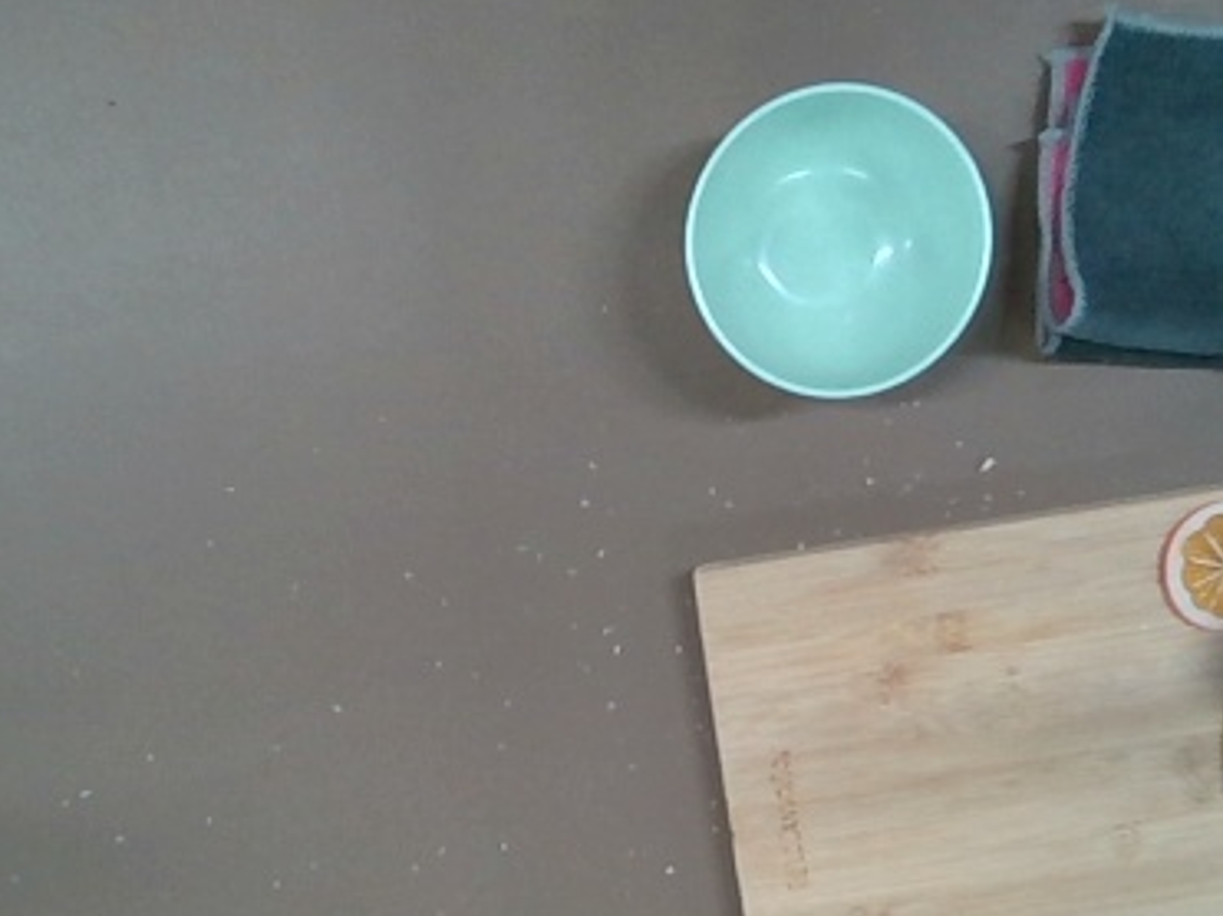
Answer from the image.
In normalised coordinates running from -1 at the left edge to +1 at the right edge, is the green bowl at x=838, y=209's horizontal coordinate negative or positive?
positive

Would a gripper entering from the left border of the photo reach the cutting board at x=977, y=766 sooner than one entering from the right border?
no

